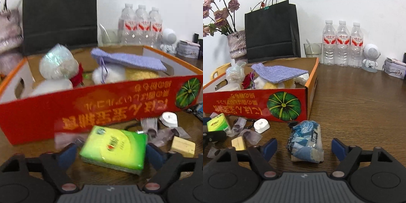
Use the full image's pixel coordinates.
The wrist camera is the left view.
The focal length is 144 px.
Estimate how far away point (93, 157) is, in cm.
13.9
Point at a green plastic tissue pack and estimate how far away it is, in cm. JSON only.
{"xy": [115, 148], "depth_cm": 14.5}
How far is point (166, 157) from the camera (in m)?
0.104
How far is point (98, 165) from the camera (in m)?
0.145
